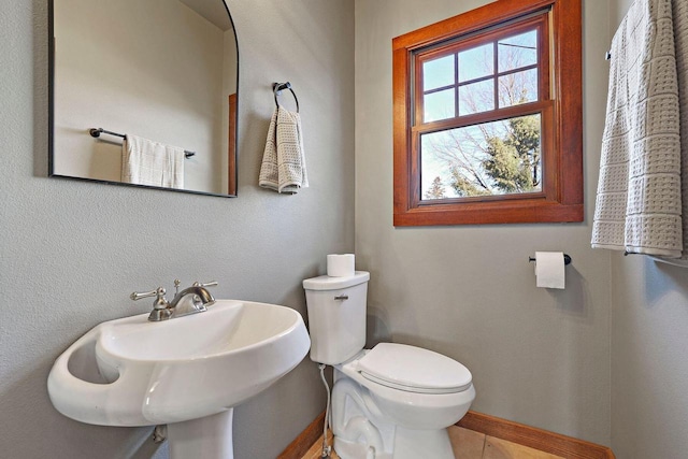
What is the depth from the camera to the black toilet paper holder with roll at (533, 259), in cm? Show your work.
Edge pixels: (529, 256), (571, 260)
Actual span across the line of sight ~ 19.8 cm
Span in the image = sqrt((571 - 529)**2 + (260 - 256)**2) = 42 px
Focal length ~ 290 px
Depth = focal length * actual span / span in the image = 290 * 19.8 / 42 = 136.7 cm
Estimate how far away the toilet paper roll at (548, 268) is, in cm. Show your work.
Edge pixels: (550, 251), (550, 288)
Actual span across the line of sight ~ 17.0 cm
Span in the image = 288 - 251 = 37 px
Depth = focal length * actual span / span in the image = 290 * 17.0 / 37 = 133.2 cm
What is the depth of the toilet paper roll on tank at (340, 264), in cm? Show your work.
Edge pixels: (326, 264), (355, 264)
Actual span across the line of sight ~ 14.5 cm
Span in the image = 355 - 326 = 29 px
Depth = focal length * actual span / span in the image = 290 * 14.5 / 29 = 145.0 cm
